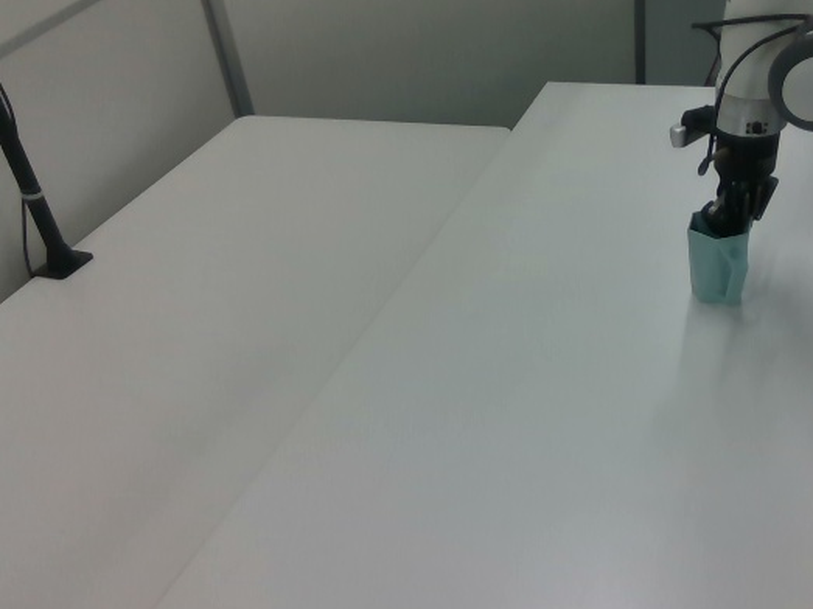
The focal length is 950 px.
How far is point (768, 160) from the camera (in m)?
1.147
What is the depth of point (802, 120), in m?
0.990
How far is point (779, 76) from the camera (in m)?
0.984
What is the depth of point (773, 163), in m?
1.156
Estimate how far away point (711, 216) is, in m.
1.194
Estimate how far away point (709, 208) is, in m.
1.178
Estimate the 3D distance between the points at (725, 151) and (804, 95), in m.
0.190
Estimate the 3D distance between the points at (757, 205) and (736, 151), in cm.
10.5
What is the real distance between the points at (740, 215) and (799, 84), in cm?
25.8
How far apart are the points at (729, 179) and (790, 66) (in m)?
0.213
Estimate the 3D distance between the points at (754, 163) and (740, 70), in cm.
11.9
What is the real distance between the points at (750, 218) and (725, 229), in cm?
5.0
